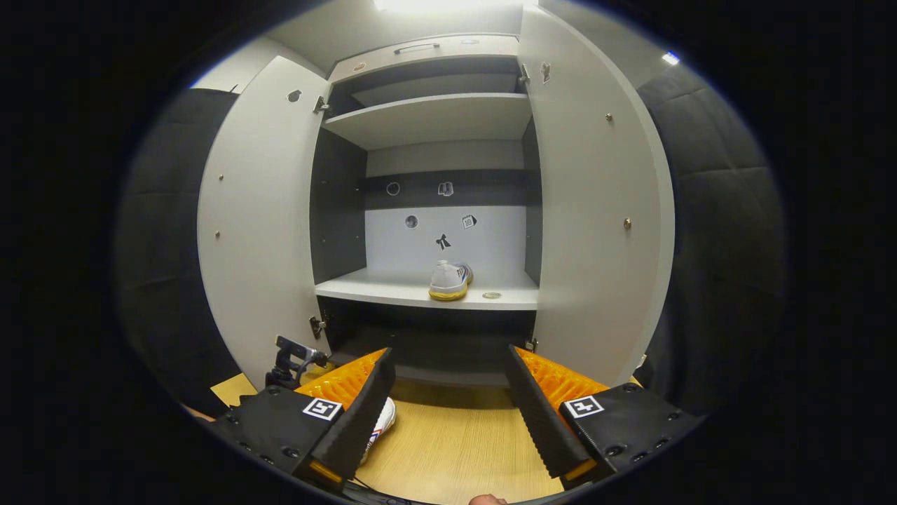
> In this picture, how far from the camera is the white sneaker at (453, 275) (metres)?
0.379
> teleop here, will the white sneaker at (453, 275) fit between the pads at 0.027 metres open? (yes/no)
no
